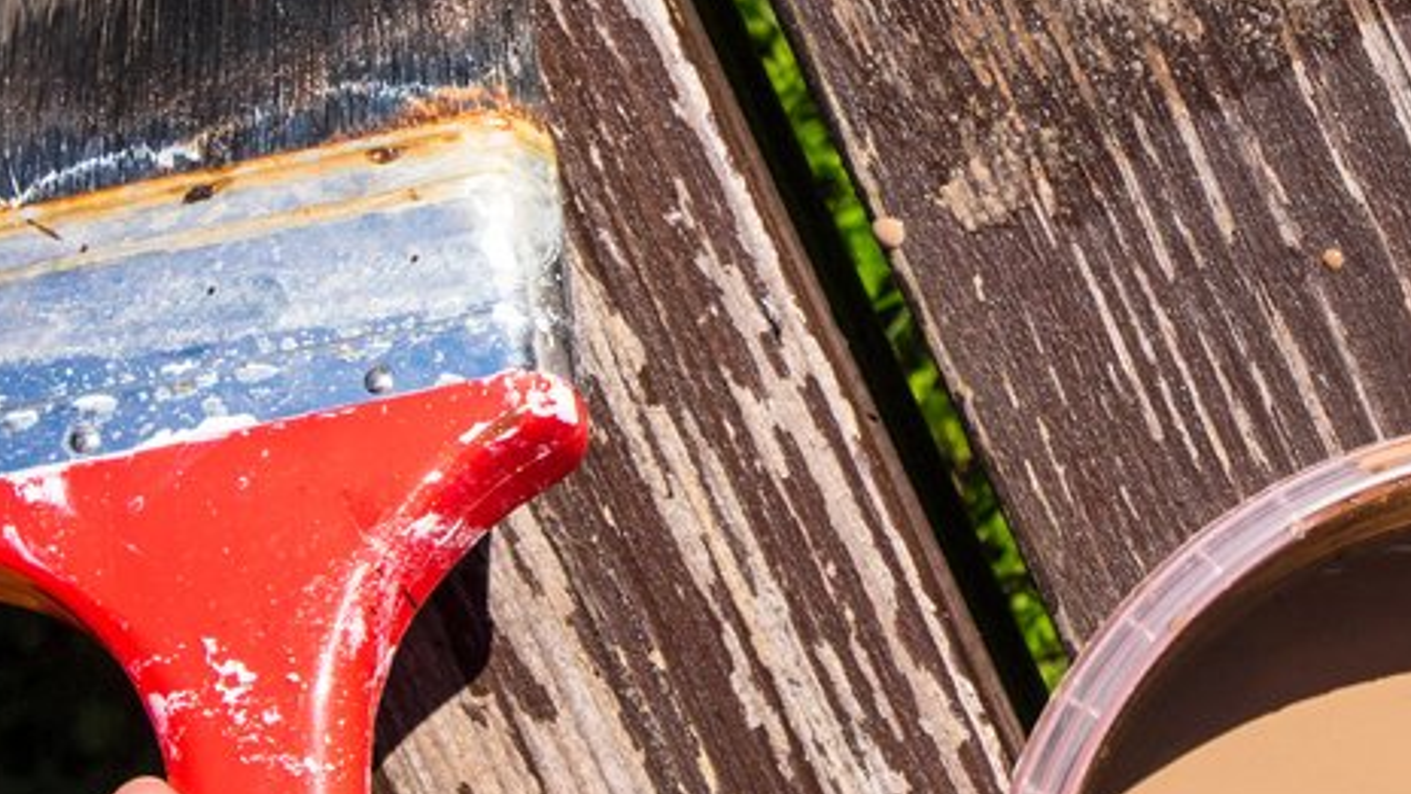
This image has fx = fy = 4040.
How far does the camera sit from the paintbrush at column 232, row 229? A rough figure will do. 43 centimeters
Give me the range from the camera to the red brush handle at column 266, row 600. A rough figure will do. 42 centimeters
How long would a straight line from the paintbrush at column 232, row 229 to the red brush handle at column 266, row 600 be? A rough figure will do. 4 centimeters
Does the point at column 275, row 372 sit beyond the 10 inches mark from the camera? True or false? True
